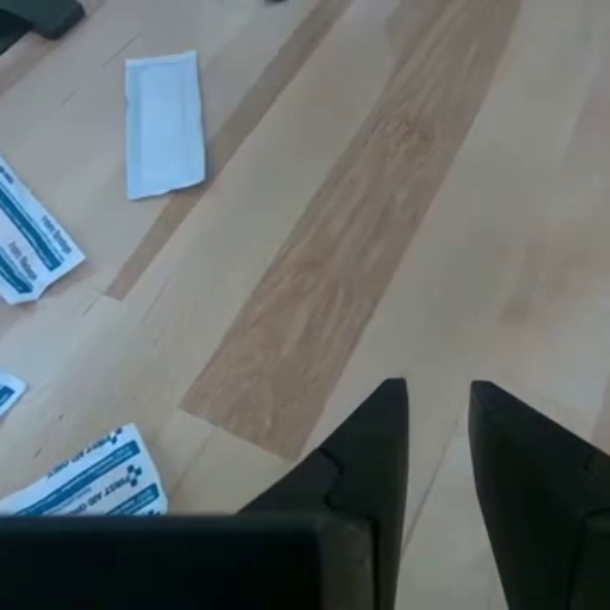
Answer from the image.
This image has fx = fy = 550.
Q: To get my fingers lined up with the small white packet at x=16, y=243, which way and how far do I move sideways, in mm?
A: The lateral shift required before the jaws line up with the small white packet at x=16, y=243 is 159mm left.
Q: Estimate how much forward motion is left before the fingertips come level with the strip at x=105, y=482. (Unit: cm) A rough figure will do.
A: Along the tool axis, the strip at x=105, y=482 sits beyond the tool tip by 5cm.
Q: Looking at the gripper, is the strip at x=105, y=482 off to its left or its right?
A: Horizontally, the strip at x=105, y=482 is offset from the gripper to the left.
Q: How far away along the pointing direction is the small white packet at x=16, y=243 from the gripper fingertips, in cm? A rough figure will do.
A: Depth-wise, along the approach, the small white packet at x=16, y=243 lies in front of the fingers by 12cm.
